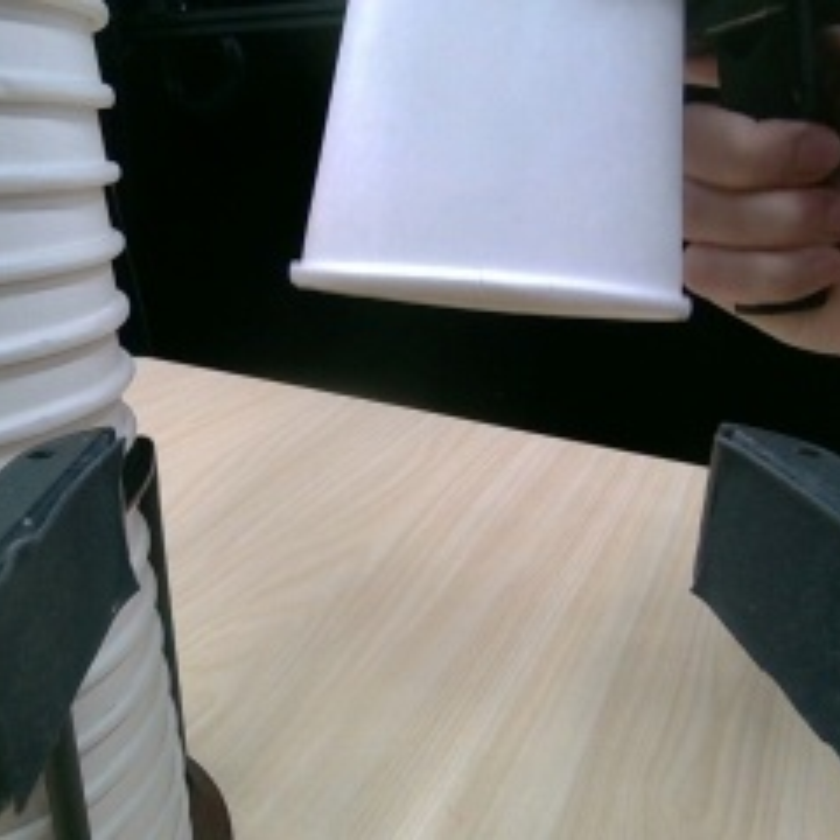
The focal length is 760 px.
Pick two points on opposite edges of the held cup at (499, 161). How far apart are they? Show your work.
Physical span ≈ 7.0 cm
Edges: (320, 161), (680, 161)
Span in pixels = 680 - 320 = 360 px
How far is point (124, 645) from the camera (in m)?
0.162
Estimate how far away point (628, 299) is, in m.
0.135
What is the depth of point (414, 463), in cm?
48.6
